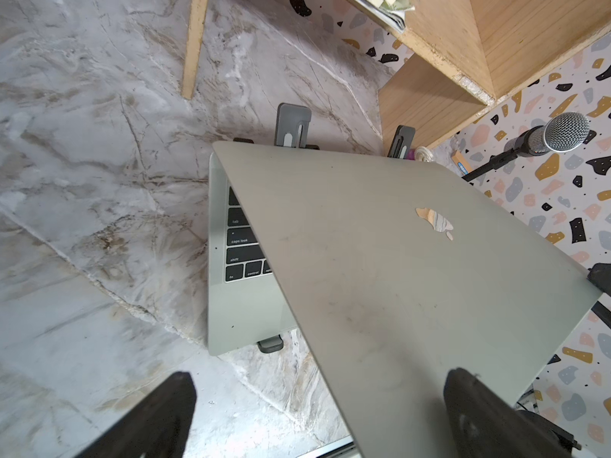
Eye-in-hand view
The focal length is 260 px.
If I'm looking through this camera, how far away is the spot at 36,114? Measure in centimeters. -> 28.5cm
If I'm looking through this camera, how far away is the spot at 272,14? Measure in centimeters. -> 48.6cm
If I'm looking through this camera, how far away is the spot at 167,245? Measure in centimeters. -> 30.5cm
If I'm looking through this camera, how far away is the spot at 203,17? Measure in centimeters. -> 27.1cm
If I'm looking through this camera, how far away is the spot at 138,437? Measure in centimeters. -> 6.5cm
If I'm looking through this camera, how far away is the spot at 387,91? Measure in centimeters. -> 55.4cm
